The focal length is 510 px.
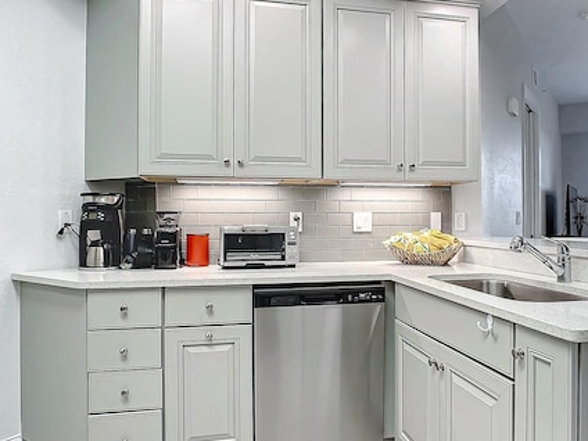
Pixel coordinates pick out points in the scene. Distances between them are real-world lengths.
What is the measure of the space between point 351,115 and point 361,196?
0.56m

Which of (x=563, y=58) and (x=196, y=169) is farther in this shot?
(x=563, y=58)

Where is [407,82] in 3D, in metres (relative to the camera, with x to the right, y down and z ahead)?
(0.61, -0.74, 2.70)

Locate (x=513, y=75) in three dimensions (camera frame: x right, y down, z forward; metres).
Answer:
(1.66, -1.09, 3.74)

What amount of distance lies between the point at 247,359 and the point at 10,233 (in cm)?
127

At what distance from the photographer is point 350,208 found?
3010mm

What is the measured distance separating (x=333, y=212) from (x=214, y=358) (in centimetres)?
115

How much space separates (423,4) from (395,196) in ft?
3.55

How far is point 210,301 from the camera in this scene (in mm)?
2245

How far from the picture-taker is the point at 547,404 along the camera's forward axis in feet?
4.21

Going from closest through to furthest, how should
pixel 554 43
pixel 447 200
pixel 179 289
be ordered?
pixel 179 289
pixel 447 200
pixel 554 43

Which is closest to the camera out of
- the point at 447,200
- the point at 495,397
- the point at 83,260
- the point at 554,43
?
the point at 495,397

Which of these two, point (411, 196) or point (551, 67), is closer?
point (411, 196)

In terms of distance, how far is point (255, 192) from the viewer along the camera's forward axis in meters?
2.91

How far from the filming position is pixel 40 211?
257 centimetres

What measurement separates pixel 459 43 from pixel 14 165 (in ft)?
7.76

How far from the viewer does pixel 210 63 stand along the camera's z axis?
99.1 inches

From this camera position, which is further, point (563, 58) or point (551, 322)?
point (563, 58)

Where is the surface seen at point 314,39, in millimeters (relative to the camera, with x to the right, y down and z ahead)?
(106, -933, 2610)

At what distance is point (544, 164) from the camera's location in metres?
4.01

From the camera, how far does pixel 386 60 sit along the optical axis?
2681mm

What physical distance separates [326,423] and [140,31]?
204 centimetres

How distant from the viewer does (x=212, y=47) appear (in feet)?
8.26
